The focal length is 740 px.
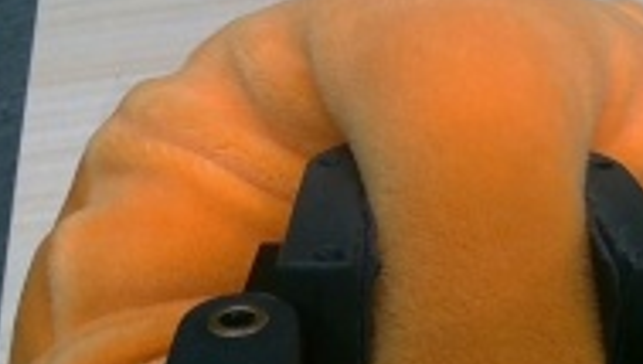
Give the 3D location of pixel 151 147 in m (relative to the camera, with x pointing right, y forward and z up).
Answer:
(-0.029, 0.131, 0.006)

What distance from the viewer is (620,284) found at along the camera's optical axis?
79mm

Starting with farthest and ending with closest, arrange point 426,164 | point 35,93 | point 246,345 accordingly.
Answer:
point 35,93
point 426,164
point 246,345

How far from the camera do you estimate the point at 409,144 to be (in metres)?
0.100

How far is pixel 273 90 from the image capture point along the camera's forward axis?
131 millimetres

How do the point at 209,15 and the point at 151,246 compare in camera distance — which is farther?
the point at 209,15

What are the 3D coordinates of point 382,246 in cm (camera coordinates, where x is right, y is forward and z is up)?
(0.8, 9.1, -0.8)

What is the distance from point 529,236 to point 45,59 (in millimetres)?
217

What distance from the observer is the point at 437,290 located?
8.7 cm

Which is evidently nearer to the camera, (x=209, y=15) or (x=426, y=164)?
(x=426, y=164)

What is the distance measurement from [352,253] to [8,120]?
43.66 inches

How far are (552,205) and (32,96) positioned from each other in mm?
207

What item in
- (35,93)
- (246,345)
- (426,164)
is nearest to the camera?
(246,345)

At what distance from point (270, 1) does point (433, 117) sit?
178mm

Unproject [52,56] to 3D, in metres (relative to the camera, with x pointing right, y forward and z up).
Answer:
(-0.091, 0.264, 0.043)

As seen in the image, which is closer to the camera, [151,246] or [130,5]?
[151,246]

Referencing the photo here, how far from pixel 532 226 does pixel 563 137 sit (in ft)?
0.058

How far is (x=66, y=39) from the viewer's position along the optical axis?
267mm

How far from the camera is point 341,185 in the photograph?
102 mm

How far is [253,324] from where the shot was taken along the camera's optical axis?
2.97 inches

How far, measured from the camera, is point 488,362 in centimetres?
8.3

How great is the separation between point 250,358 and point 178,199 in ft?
0.191

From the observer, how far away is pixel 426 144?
99 millimetres
